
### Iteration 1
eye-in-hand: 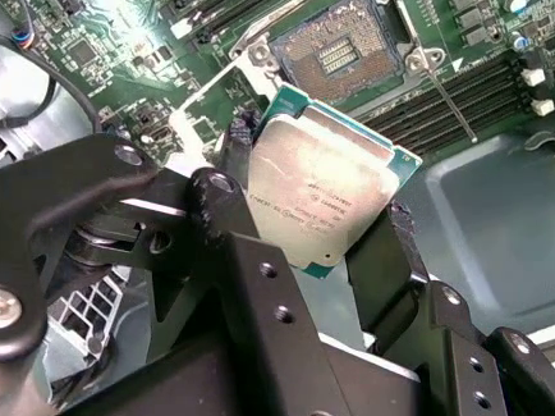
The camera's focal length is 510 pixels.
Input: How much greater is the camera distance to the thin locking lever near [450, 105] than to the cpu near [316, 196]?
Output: 14.8 centimeters
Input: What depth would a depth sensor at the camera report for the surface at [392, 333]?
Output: 12.2 centimeters

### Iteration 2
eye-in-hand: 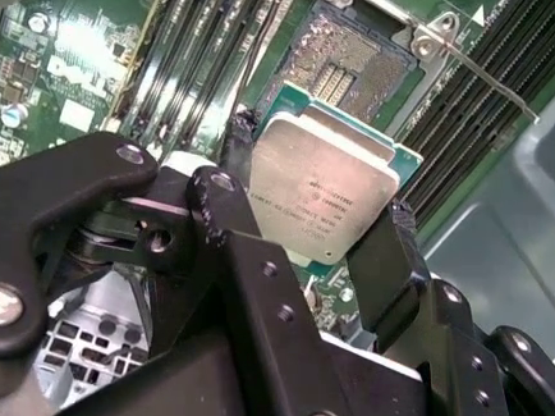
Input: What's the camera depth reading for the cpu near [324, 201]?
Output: 14.7 centimeters
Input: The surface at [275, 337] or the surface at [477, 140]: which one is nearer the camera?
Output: The surface at [275, 337]
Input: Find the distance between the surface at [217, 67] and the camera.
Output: 21.9 centimeters

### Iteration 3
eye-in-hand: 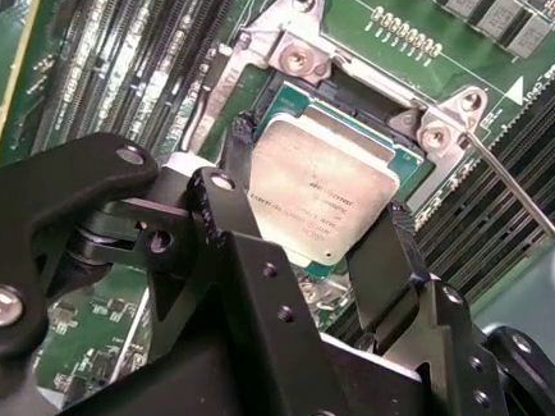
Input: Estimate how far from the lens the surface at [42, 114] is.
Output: 14.0 centimeters

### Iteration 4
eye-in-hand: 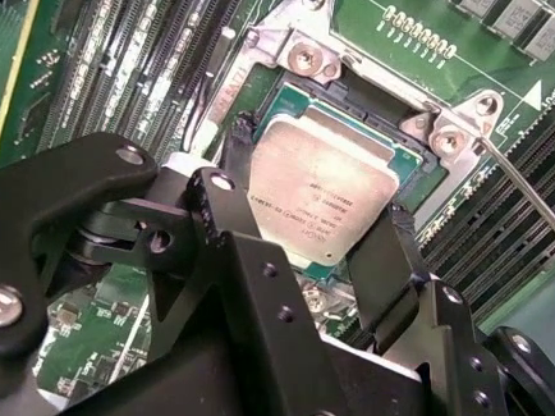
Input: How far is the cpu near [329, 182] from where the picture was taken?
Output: 14.3 centimeters
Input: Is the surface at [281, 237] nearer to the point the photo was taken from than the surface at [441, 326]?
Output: No
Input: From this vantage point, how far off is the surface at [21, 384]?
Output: 6.3 centimeters

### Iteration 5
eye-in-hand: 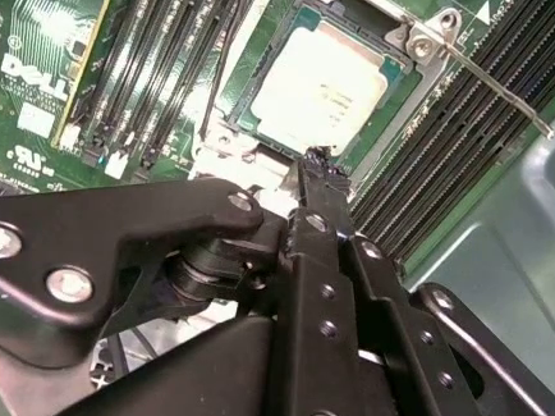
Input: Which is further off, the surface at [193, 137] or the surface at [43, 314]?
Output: The surface at [193, 137]
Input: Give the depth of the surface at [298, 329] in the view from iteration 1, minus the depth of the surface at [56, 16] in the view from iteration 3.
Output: -3.3 centimeters
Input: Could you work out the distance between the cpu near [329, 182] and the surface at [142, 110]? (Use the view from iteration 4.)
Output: 5.6 centimeters

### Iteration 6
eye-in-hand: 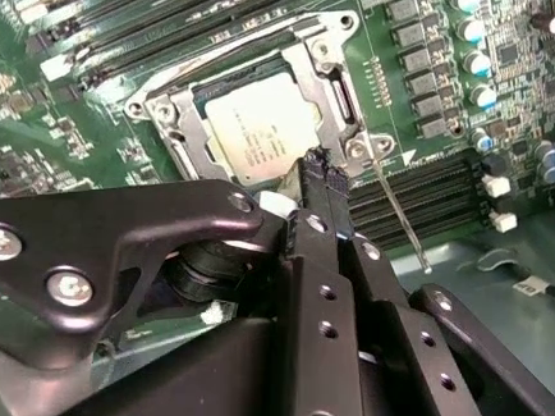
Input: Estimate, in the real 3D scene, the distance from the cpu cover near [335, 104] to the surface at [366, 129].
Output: 2.0 centimeters
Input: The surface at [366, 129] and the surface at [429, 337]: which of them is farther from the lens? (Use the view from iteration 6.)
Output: The surface at [366, 129]
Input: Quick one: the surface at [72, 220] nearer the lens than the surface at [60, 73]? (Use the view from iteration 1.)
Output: Yes
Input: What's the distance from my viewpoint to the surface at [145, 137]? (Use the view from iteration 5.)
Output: 20.9 centimeters
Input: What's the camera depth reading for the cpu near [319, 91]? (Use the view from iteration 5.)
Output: 19.4 centimeters
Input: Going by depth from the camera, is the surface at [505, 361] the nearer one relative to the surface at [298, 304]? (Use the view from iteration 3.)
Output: No
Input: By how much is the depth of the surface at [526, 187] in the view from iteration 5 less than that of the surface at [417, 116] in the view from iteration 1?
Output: 8.8 centimeters
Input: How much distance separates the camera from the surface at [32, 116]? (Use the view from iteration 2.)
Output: 23.2 centimeters
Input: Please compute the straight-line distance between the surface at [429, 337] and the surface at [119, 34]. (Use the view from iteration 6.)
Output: 16.5 centimeters
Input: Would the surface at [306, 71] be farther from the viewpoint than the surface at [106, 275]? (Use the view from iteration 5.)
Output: Yes
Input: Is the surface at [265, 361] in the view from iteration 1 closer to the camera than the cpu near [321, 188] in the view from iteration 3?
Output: Yes
